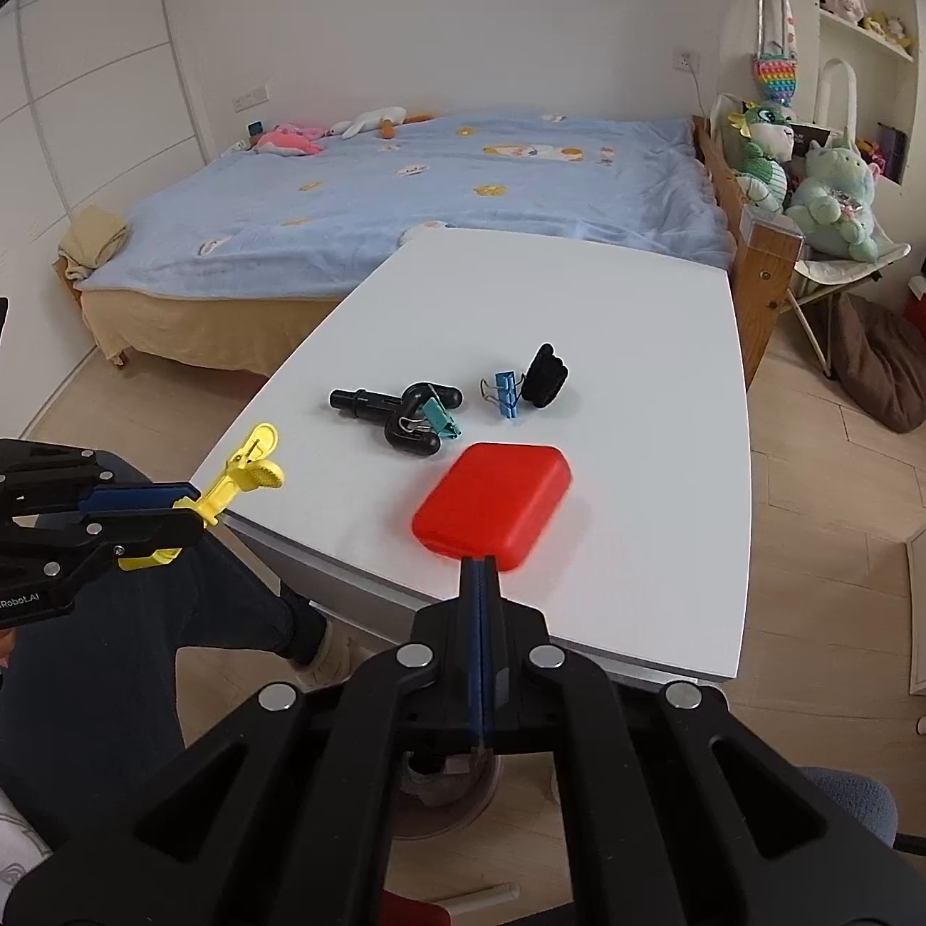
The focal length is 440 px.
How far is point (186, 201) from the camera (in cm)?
104.2
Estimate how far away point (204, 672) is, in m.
0.63
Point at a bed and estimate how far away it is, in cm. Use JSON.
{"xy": [400, 191], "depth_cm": 79.5}
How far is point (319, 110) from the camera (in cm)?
136.4
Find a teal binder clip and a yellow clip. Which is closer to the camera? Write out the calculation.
Teal binder clip: pixel (441, 421), depth ≈ 25.3 cm
Yellow clip: pixel (244, 477), depth ≈ 16.9 cm
Comparison: 16.9 < 25.3
Closer to the camera: yellow clip
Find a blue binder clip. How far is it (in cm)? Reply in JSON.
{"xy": [505, 392], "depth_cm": 25.4}
